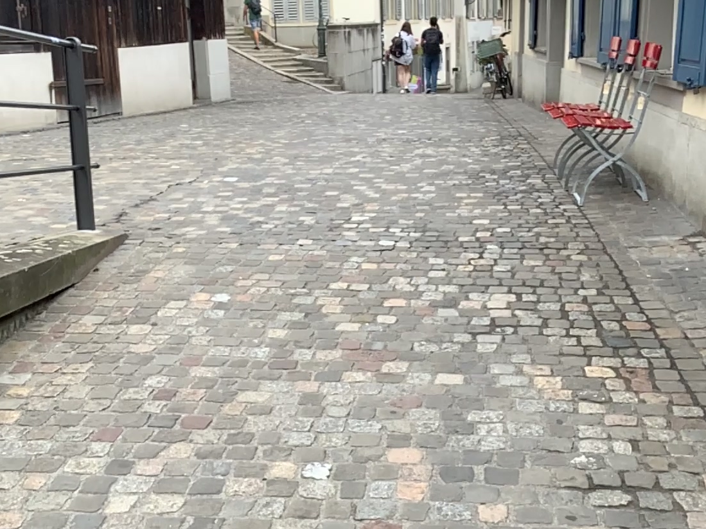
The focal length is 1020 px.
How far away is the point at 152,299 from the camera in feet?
14.5

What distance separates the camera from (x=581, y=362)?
3631mm

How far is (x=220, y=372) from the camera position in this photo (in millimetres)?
3629

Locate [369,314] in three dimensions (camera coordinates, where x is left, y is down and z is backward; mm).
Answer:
(-68, 204, -4206)

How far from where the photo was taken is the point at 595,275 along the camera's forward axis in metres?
4.63

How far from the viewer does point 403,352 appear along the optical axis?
149 inches

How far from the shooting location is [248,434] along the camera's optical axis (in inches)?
124

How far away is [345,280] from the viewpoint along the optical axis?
184 inches

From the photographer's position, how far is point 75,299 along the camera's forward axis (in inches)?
174

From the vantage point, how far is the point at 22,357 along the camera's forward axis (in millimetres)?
3792
